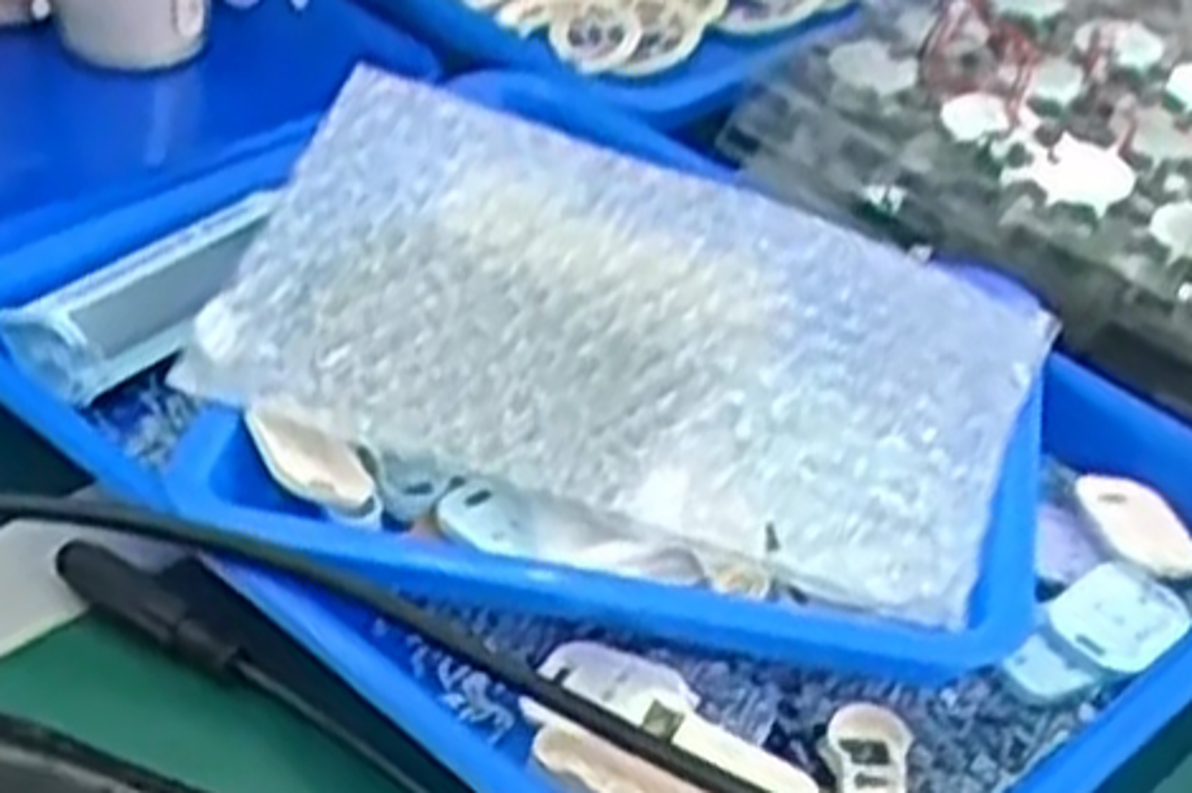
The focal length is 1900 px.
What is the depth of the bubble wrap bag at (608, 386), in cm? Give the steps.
Edges: (253, 236), (997, 481)
Actual span ≈ 21.6 cm
Span in the image = sqrt((997 - 253)^2 + (481 - 236)^2) = 783 px
Depth = focal length * actual span / span in the image = 1900 * 21.6 / 783 = 52.4 cm
